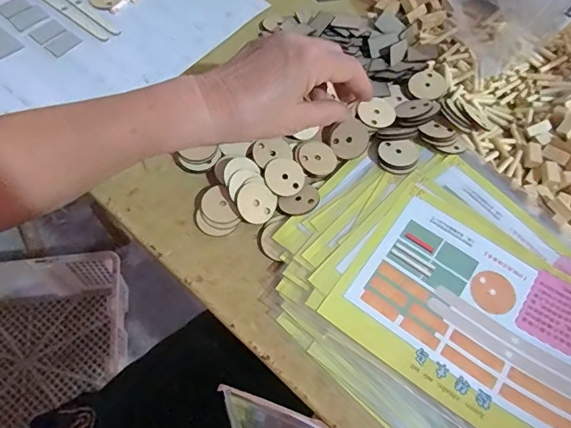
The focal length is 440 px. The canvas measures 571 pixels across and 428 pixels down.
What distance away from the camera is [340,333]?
316 millimetres

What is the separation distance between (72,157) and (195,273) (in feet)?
0.402

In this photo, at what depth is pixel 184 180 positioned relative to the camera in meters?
0.380

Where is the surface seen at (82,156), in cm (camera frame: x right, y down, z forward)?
(-13.8, -3.9, 29.5)

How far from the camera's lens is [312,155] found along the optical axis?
0.386m

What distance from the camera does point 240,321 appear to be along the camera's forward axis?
33.1 centimetres

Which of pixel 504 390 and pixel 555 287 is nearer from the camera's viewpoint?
pixel 504 390

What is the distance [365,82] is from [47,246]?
1073mm

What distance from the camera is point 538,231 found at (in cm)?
35.7

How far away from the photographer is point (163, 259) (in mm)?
348

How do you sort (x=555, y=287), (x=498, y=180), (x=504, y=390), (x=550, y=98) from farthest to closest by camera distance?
(x=550, y=98) > (x=498, y=180) > (x=555, y=287) > (x=504, y=390)

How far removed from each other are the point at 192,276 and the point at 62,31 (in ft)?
0.985

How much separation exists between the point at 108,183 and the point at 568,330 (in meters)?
0.374

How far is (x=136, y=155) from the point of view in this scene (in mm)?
310

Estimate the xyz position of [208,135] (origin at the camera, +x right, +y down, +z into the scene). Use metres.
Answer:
(-0.055, -0.056, 0.309)

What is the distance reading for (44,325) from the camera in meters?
1.047

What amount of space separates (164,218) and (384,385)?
0.702ft

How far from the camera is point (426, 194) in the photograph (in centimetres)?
36.9

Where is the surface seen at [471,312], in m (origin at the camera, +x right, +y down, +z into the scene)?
(0.138, 0.073, 0.323)

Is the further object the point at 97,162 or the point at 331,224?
the point at 331,224

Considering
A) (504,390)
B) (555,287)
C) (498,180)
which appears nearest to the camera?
(504,390)

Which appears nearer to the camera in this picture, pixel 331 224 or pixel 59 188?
pixel 59 188

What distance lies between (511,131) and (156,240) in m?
0.342
